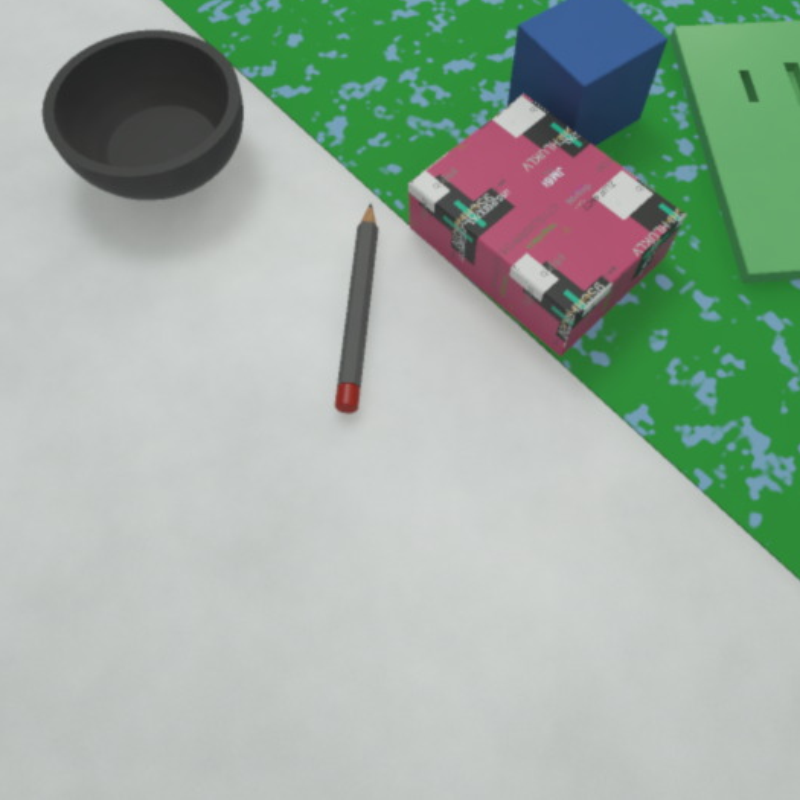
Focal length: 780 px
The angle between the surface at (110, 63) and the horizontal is 84 deg.
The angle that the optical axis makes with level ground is 66 deg.
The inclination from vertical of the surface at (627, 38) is 90 deg.
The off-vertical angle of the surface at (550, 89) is 0 deg.
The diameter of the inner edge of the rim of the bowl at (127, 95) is 75 mm.
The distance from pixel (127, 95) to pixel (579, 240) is 229 mm.
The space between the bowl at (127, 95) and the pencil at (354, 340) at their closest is 64 mm.
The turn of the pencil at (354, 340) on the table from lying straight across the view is 85 deg.
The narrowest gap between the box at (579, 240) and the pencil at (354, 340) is 14 mm.
